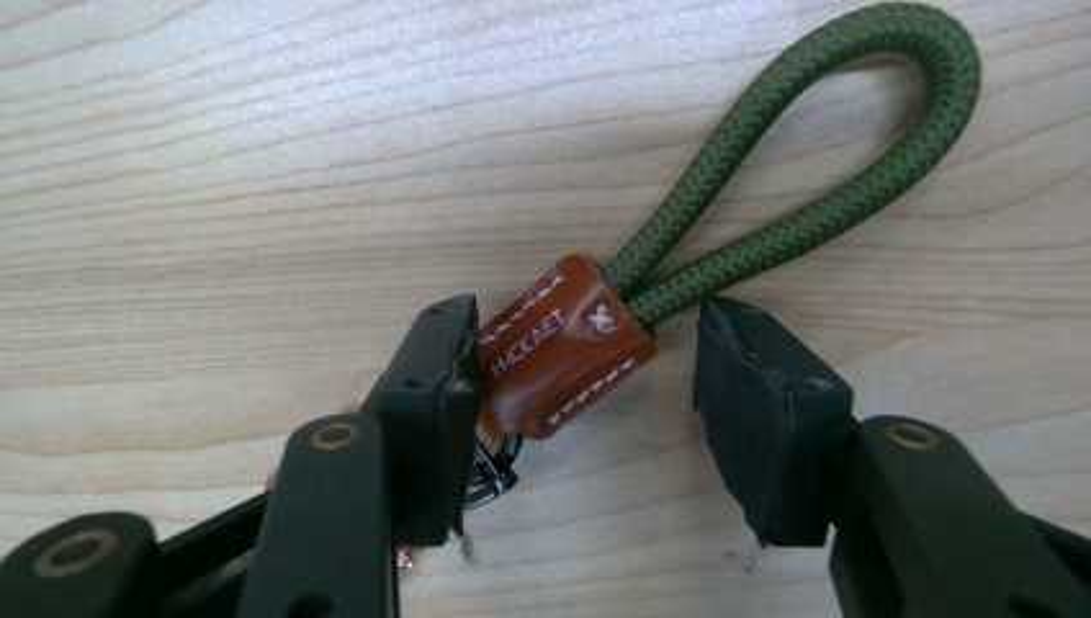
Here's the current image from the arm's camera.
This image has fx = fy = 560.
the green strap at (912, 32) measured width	2.9 centimetres
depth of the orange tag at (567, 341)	10.5 centimetres
